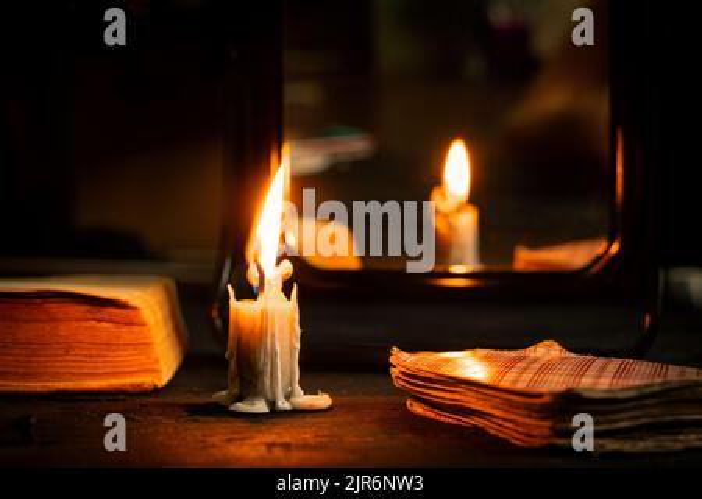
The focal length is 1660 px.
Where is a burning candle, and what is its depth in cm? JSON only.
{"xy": [267, 328], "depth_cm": 56.6}
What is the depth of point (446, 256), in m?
0.709
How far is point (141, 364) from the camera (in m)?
0.609
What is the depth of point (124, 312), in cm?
59.8
